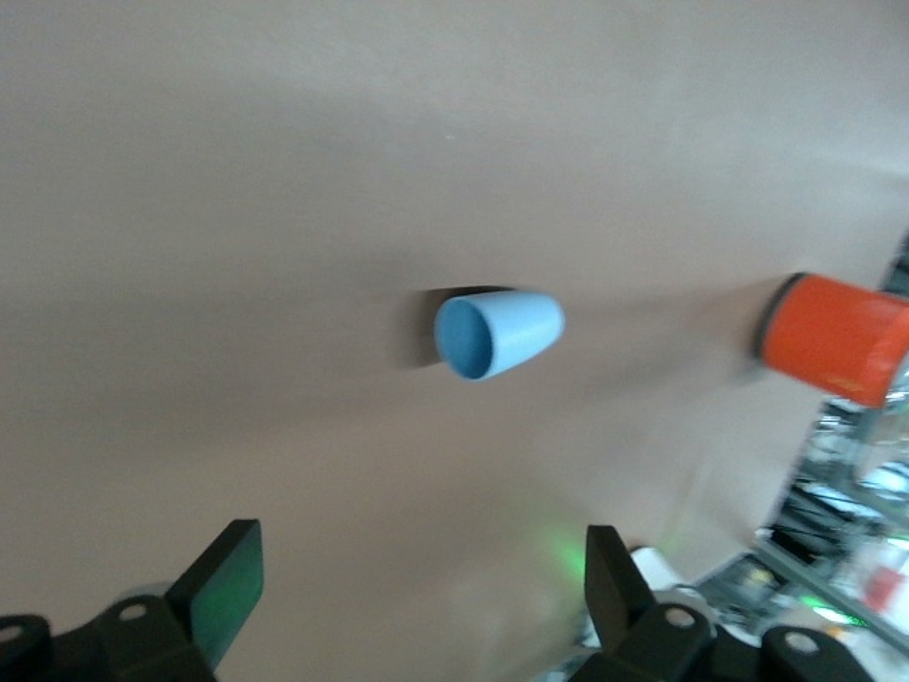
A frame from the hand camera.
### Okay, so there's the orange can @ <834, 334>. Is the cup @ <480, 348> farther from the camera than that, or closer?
closer

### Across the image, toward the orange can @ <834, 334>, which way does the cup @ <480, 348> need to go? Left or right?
right

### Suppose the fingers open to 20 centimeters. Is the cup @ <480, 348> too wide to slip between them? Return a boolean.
false

